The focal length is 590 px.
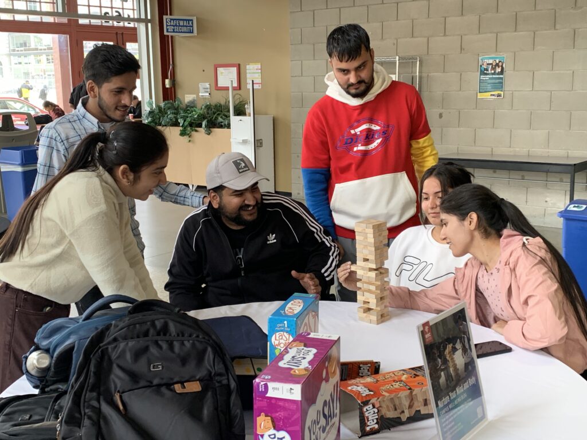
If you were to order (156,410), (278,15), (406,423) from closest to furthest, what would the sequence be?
1. (156,410)
2. (406,423)
3. (278,15)

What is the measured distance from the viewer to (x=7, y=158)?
5.20 metres

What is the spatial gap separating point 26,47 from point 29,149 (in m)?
5.24

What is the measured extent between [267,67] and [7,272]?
6.74 meters

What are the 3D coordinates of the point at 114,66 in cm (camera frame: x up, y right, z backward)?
(61, -71, -232)

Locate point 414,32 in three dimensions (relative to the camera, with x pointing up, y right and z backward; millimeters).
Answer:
(2052, 1319, -6430)

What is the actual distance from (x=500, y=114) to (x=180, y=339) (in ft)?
18.4

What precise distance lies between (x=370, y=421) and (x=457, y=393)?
186 mm

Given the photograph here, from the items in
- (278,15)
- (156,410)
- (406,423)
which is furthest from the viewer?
(278,15)

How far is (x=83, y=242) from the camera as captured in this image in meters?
1.59

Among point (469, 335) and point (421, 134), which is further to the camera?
point (421, 134)

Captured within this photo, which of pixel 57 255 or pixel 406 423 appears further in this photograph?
pixel 57 255

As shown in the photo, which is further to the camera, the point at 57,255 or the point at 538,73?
the point at 538,73

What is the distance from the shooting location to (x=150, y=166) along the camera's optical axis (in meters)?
1.82

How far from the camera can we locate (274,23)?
7.92 metres

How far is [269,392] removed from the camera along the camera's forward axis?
37.0 inches

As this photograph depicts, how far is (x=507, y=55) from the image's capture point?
19.3ft

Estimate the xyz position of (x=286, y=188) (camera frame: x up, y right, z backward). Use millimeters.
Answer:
(443, -92, -8188)

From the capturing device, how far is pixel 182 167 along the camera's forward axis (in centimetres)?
872

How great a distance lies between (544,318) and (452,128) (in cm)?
508

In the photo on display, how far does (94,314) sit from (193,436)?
0.43 metres

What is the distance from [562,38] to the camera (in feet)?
18.2

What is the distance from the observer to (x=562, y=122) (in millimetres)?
5676
